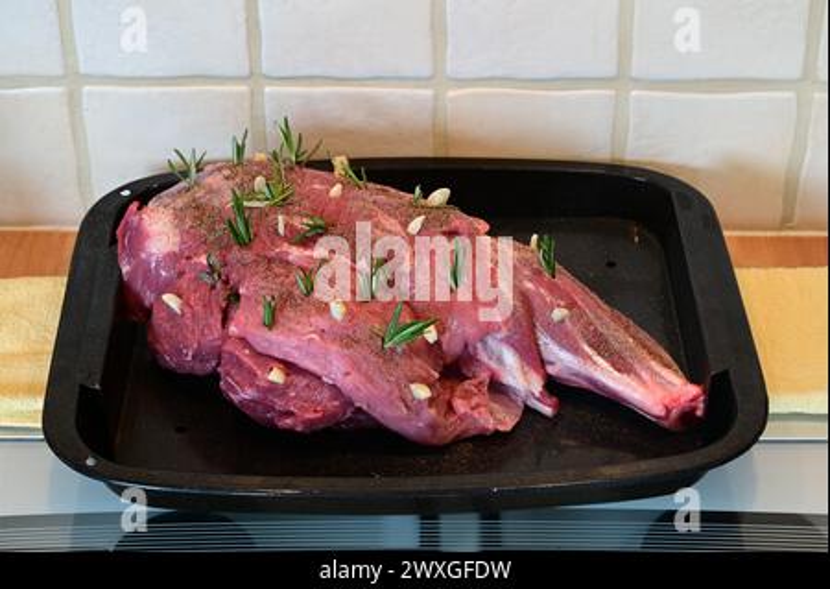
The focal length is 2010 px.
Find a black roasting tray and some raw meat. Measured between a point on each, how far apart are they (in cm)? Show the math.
Black roasting tray: at (388, 469), depth ≈ 110.5 cm
Raw meat: at (351, 338), depth ≈ 110.1 cm
Gap in the image plane ≈ 7.5 cm
Depth gap = 110.5 - 110.1 = 0.4 cm
Distance = √(gap in the image plane² + depth gap²) = √(7.5² + 0.4²) = 7.5 cm
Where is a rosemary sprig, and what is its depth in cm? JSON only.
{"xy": [404, 329], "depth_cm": 109.3}
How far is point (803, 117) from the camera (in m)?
1.268
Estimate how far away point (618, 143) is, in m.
1.287
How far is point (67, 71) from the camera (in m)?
1.258
